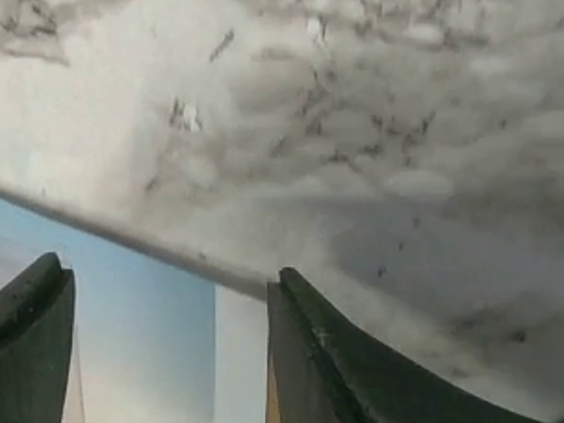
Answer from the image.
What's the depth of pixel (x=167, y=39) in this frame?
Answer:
6.5 inches
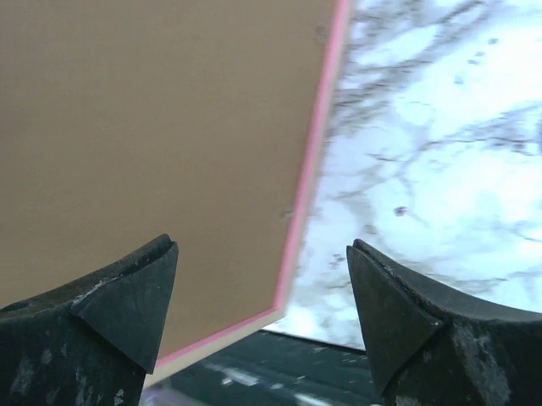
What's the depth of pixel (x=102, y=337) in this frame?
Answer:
3.5 inches
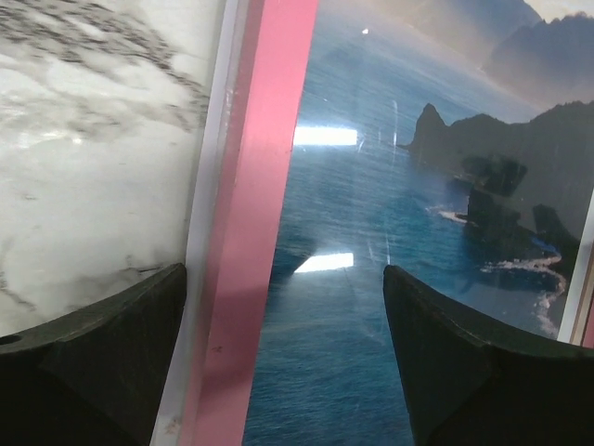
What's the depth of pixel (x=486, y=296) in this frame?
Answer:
9.3 inches
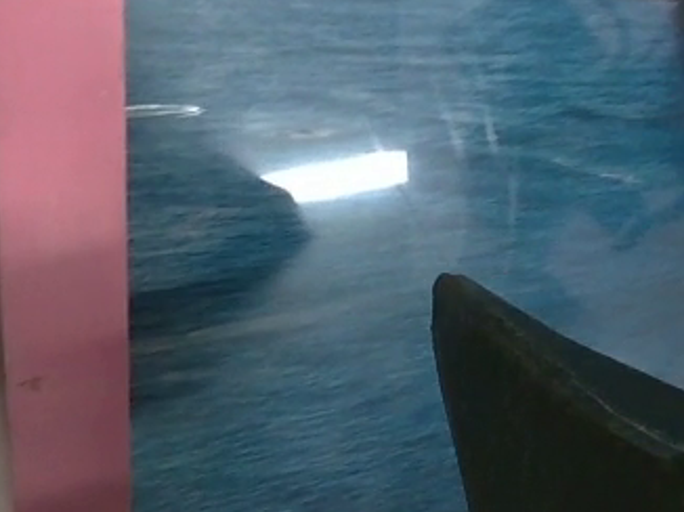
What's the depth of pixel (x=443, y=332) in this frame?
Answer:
5.8 inches
